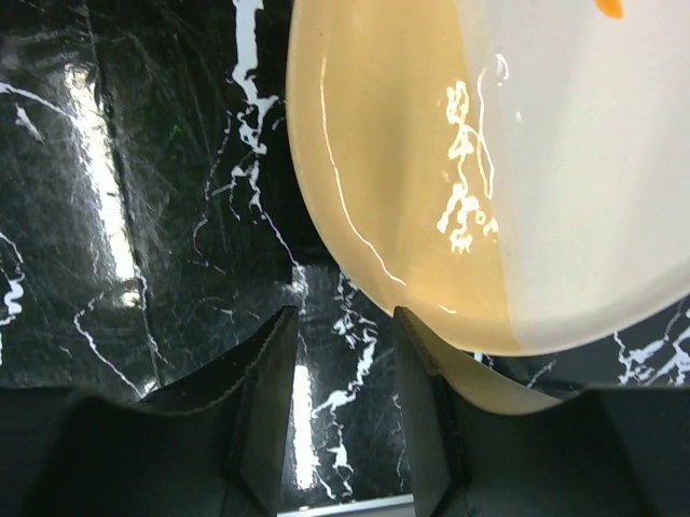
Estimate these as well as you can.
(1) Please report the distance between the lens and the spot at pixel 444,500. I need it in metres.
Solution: Around 0.073 m
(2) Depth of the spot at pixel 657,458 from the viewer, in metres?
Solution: Around 0.031 m
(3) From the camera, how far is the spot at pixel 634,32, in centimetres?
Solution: Around 13.8 cm
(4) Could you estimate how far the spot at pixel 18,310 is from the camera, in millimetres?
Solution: Around 149 mm
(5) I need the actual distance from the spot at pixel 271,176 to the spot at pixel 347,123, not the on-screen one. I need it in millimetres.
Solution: Around 31 mm
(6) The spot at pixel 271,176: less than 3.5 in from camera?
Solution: Nope
